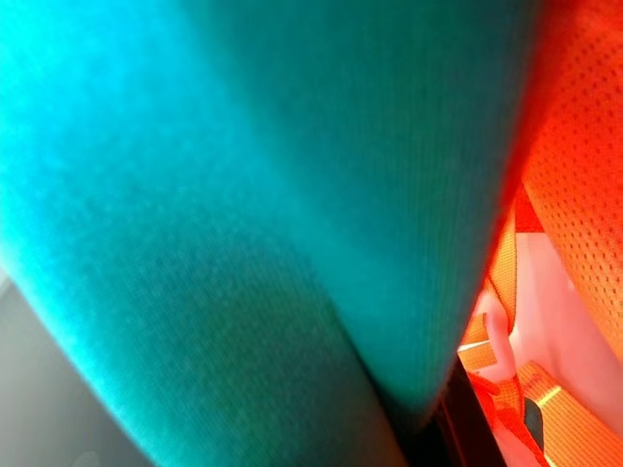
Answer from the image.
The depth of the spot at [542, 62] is 65 mm.
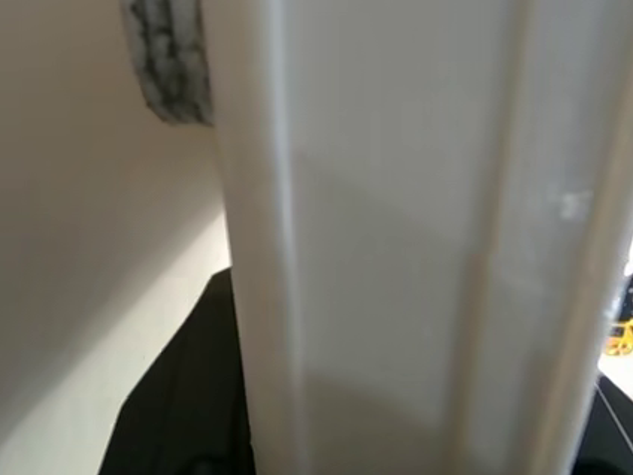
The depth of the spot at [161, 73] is 57 mm.
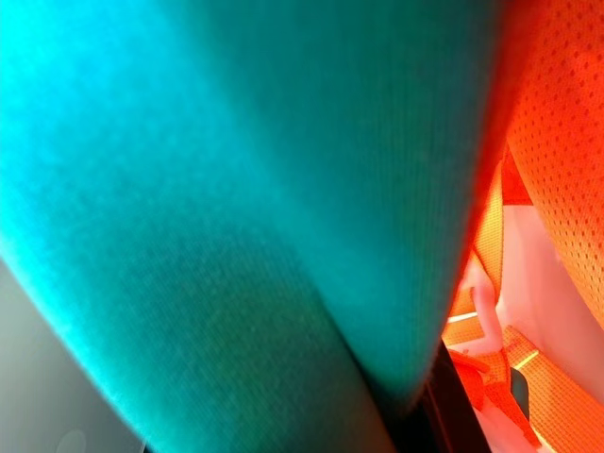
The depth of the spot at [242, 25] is 44 mm.
